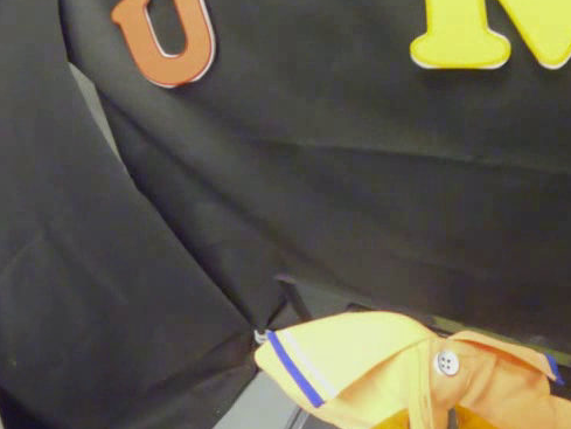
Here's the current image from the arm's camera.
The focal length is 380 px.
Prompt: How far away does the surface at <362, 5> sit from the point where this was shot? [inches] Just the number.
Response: 15.7

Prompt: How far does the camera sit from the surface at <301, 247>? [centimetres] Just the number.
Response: 91.4

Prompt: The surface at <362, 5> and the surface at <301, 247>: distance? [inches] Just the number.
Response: 25.5

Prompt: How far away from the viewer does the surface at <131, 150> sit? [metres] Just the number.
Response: 0.961

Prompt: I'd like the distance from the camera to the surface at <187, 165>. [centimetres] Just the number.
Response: 94.7

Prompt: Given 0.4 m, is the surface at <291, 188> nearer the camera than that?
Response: no

